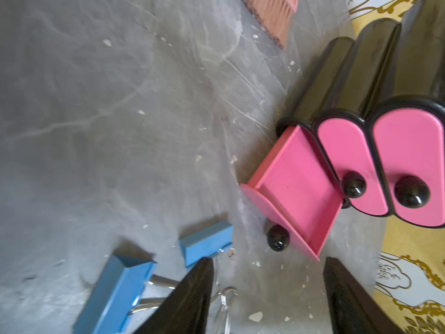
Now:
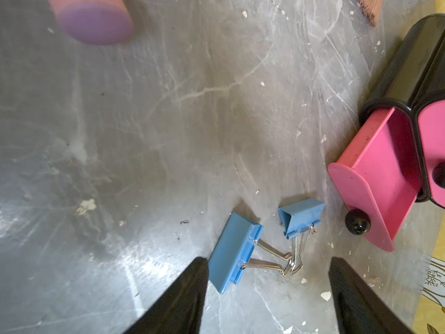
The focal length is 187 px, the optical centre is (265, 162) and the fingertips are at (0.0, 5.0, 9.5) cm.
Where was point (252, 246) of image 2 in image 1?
[143, 286]
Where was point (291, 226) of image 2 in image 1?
[190, 257]
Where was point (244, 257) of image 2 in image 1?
[135, 300]
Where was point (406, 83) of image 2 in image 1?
[311, 102]
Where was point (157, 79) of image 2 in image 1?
out of view
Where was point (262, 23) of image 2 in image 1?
[134, 51]
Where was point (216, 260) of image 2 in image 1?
[88, 312]
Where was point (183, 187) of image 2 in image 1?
[25, 238]
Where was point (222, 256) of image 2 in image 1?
[94, 307]
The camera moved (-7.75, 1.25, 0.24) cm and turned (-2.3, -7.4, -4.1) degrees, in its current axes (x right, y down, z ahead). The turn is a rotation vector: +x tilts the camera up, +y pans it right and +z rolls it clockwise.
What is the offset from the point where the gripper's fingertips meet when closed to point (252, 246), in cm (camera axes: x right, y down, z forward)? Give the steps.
In image 1: (143, 286)
Lens distortion: small
With the camera's turn undone = (143, 286) rotated by (2.3, 7.4, 4.1) degrees = (170, 260)
Parallax in x = 170 − 252 = -82 px
Pixels from centre = 170 − 265 = -95 px
Depth = (focal length × move right − pixels from centre × move ahead) ÷ parallax = (187 × (-7.75) − (-95) × 0.24) ÷ (-82) = (-1449.25 − (-22.8)) ÷ (-82) = -1426.45 ÷ (-82) = 17.4 cm
Right of the camera ≈ -1.2 cm
Down from the camera ≈ 7.3 cm
From the fingertips = (right, down, depth) − fingertips = (-1.2, 7.3, 17.4) − (0.0, 5.0, 9.5) = (-1.2, 2.3, 7.9) cm
Would closing now pinch that exact spot? no
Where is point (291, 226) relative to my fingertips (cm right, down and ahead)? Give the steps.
In image 1: (190, 257)
Lens distortion: small
With the camera's turn undone = (190, 257) rotated by (2.3, 7.4, 4.1) degrees = (212, 240)
Parallax in x = 212 − 291 = -79 px
Pixels from centre = 212 − 265 = -53 px
Depth = (focal length × move right − pixels from centre × move ahead) ÷ parallax = (187 × (-7.75) − (-53) × 0.24) ÷ (-79) = (-1449.25 − (-12.72)) ÷ (-79) = -1436.53 ÷ (-79) = 18.2 cm
Right of the camera ≈ 2.5 cm
Down from the camera ≈ 5.8 cm
From the fingertips = (right, down, depth) − fingertips = (2.5, 5.8, 18.2) − (0.0, 5.0, 9.5) = (2.5, 0.8, 8.7) cm
Would closing now pinch that exact spot? no
